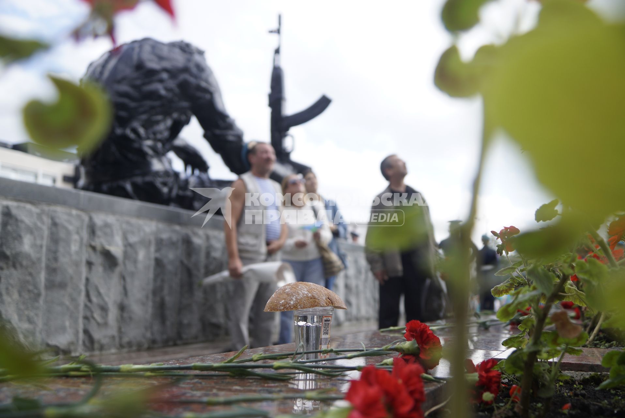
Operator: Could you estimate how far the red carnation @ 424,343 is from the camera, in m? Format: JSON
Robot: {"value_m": 1.061}
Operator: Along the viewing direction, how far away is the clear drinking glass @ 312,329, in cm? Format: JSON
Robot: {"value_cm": 119.0}
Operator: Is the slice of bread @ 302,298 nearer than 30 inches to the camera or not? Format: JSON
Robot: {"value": false}
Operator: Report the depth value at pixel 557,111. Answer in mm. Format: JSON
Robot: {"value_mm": 684}
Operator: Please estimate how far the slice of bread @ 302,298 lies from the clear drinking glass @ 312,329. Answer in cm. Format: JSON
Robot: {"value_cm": 5.4}
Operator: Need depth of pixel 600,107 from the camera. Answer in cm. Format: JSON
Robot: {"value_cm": 68.6}
